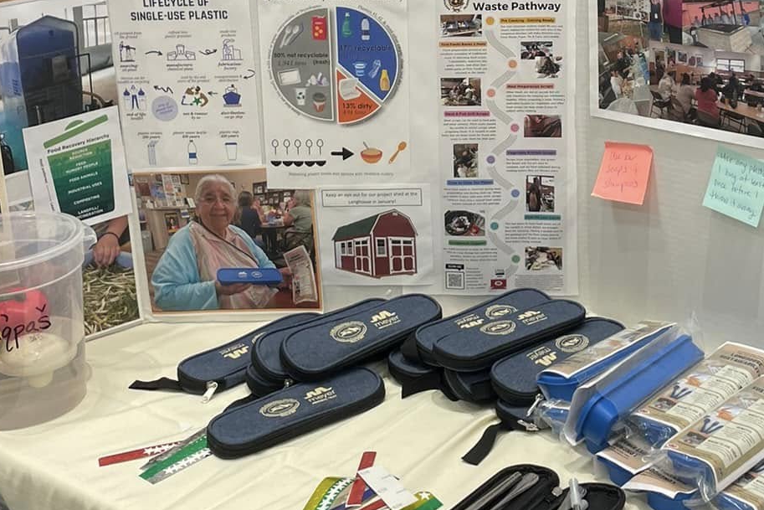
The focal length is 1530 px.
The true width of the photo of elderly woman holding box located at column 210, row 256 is 0.6 feet.
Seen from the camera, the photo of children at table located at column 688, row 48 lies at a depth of 5.9 feet.
